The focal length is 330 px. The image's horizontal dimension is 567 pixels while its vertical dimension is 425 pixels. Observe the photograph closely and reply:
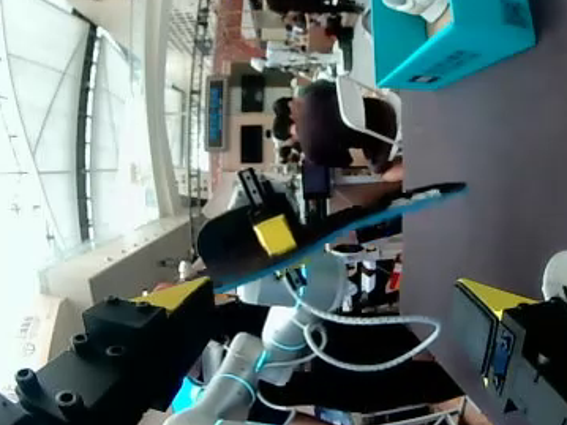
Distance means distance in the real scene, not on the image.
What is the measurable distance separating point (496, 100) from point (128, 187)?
8.436 meters

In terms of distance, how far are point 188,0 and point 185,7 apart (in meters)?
0.168

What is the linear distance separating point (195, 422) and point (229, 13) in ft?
24.681

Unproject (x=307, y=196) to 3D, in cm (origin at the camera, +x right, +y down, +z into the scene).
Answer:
(19.4, -12.9, 272.0)

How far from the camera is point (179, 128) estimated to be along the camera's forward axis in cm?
771.0

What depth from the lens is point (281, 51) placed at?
15.936 feet

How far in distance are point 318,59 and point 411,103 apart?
4586 millimetres

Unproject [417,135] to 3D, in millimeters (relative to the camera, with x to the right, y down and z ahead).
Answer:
(340, -193, 779)

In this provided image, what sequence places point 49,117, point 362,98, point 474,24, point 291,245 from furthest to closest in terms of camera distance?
1. point 49,117
2. point 362,98
3. point 474,24
4. point 291,245

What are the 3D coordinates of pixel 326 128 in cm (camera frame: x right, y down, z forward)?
(26.6, -52.8, 204.2)

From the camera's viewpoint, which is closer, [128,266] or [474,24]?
[474,24]

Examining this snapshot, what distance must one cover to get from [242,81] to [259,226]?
23.707ft

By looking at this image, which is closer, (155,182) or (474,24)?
(474,24)

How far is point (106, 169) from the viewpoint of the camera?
7.387 m

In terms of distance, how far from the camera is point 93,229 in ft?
24.344

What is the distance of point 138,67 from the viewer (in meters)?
6.782

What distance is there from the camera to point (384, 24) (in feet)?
2.084

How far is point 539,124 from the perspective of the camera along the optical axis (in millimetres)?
335

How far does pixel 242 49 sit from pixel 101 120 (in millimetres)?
3854

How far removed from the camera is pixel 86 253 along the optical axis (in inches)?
258.19

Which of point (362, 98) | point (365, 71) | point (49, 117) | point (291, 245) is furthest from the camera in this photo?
point (49, 117)

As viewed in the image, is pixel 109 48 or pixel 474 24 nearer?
pixel 474 24

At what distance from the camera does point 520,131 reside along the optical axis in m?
0.382
